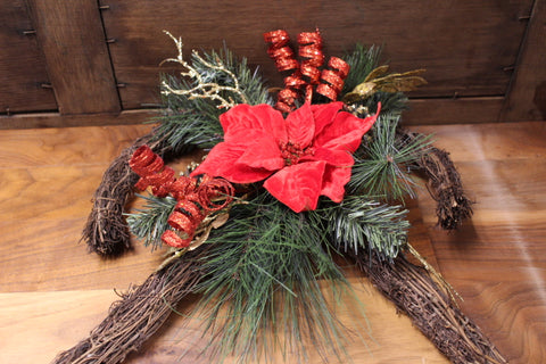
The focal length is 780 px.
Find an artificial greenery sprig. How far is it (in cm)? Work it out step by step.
Location: (387, 162)
Opposite edges: (372, 196), (398, 116)
Span in the image = √((398 - 372)² + (196 - 116)²) = 84 px
Actual span ≈ 10.9 cm
Depth = focal length × actual span / span in the image = 780 × 10.9 / 84 = 101.2 cm
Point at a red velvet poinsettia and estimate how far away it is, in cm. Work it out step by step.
Location: (288, 150)
Opposite edges: (208, 155), (356, 148)
Span in the image = √((356 - 208)² + (155 - 148)²) = 148 px
Actual span ≈ 19.1 cm
Depth = focal length × actual span / span in the image = 780 × 19.1 / 148 = 100.7 cm
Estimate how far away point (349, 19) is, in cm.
116.2
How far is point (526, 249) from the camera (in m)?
1.09
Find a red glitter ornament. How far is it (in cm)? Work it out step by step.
Location: (182, 192)
Opposite edges: (133, 155), (205, 216)
Span in the image = √((205 - 133)² + (216 - 155)²) = 94 px
Actual span ≈ 12.0 cm
Depth = focal length × actual span / span in the image = 780 × 12.0 / 94 = 99.6 cm
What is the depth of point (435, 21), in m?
1.17
